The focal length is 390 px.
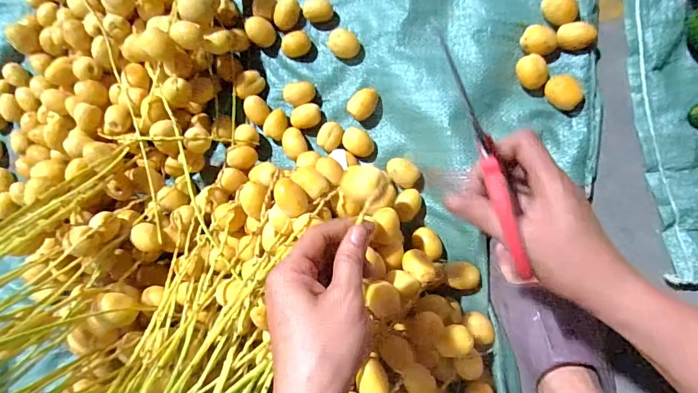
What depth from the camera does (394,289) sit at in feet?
1.221

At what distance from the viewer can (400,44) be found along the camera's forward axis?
0.470 meters

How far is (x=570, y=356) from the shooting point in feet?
1.252

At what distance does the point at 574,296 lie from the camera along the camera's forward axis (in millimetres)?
252

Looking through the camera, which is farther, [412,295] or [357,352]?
[412,295]

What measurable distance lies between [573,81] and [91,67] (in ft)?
1.870

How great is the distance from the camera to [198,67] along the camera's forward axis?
480 millimetres

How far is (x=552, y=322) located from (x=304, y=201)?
0.893 ft

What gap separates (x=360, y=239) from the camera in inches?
10.74

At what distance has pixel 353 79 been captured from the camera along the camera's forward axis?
49.2cm

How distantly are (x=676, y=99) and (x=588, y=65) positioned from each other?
0.095 metres

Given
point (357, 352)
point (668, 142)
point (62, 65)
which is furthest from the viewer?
point (62, 65)

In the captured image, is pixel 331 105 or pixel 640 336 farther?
pixel 331 105

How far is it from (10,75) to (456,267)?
65.3cm

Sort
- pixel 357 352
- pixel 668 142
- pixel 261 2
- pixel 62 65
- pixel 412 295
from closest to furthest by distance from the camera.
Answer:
pixel 357 352 → pixel 412 295 → pixel 668 142 → pixel 261 2 → pixel 62 65

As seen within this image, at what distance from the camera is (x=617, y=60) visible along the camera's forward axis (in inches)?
17.28

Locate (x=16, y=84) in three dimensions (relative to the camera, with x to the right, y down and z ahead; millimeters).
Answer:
(-467, -157, 552)

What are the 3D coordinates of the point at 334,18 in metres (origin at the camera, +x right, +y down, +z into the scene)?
(-0.019, -0.226, 0.500)

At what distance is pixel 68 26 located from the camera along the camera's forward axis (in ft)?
1.634

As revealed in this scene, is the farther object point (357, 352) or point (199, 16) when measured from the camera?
point (199, 16)

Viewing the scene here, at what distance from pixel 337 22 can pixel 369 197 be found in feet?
1.013

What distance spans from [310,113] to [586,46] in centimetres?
31.8

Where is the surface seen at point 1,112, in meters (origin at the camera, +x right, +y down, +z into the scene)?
(-0.487, -0.118, 0.552)
